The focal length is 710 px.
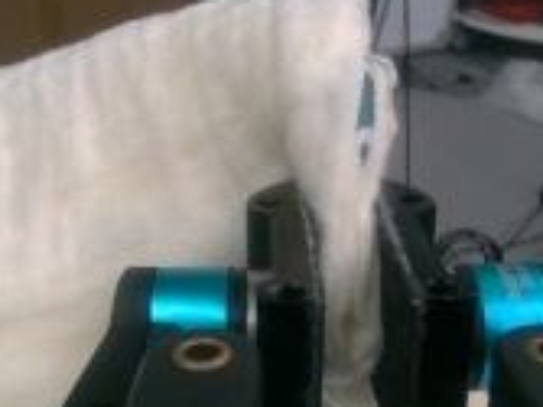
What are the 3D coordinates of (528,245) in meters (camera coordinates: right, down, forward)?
(0.615, 0.102, 1.696)

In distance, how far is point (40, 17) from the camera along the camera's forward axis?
5.641 feet

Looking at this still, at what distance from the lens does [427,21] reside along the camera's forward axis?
2.318 meters

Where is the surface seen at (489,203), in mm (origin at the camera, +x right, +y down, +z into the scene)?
(570, 0, 1857)

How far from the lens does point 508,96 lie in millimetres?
2372

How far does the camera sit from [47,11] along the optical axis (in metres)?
1.714

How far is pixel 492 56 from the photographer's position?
2.682 m

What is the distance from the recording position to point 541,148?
6.945ft

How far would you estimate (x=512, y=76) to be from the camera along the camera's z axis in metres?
2.470

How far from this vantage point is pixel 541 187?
1.940 m

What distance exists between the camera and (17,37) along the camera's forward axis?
172.5 centimetres

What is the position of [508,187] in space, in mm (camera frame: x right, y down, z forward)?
(646, -44, 1933)
